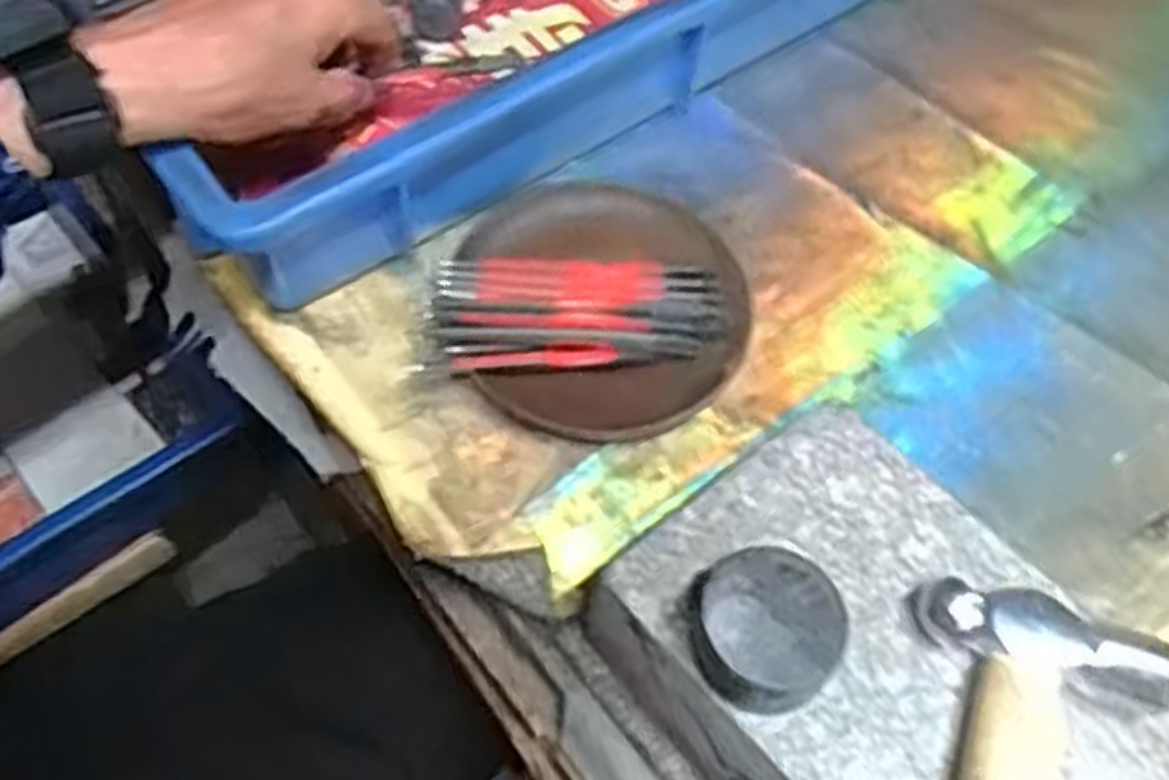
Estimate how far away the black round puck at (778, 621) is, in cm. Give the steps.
Endpoints: (768, 546), (768, 716)
Actual size ~ 4.5 cm
Apparent size = 716 - 546 = 170 px
Focal length ~ 1090 px
Distance = focal length * actual size / apparent size = 1090 * 4.5 / 170 = 28.9 cm
